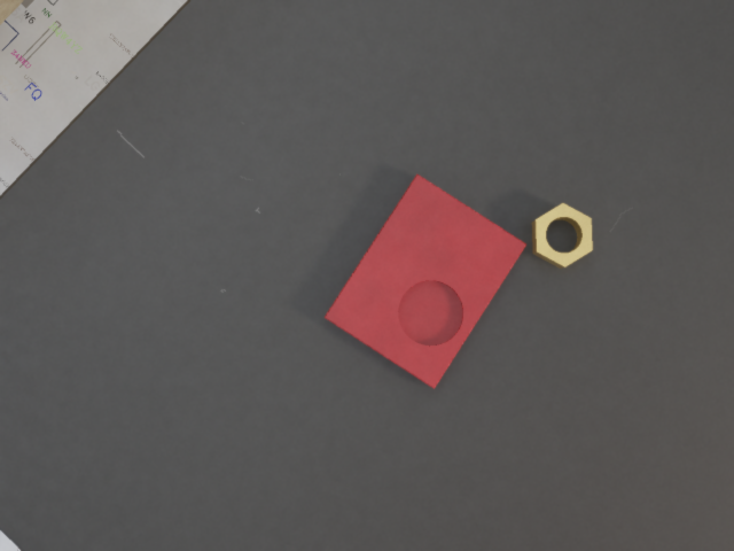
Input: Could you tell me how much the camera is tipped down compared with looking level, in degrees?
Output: 87°
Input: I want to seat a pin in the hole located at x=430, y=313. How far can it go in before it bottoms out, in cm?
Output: 0.4 cm
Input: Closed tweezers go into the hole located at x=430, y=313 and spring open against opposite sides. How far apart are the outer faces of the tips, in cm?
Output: 3.0 cm
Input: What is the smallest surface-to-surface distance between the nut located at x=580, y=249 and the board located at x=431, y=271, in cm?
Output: 0.4 cm
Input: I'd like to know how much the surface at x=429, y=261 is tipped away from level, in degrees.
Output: 0°
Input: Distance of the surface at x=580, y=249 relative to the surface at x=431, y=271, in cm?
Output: 6.9 cm
